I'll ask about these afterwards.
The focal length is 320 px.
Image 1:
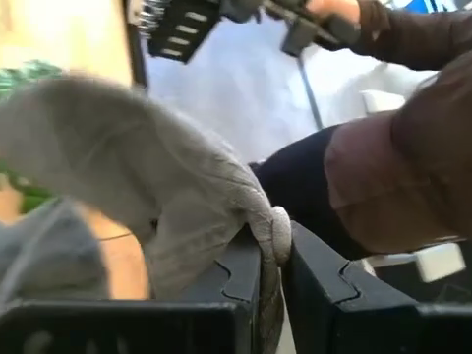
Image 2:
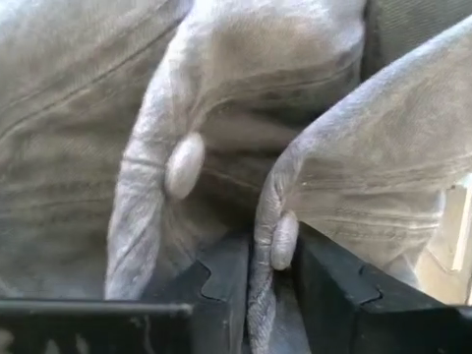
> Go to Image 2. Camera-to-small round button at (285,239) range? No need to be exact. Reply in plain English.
87 mm or so.
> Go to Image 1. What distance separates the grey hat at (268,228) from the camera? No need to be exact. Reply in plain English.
Looks like 92 mm.
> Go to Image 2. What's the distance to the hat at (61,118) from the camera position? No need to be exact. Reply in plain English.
81 mm, roughly.
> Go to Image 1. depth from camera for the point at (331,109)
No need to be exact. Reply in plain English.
The point at (331,109) sits about 2375 mm away.
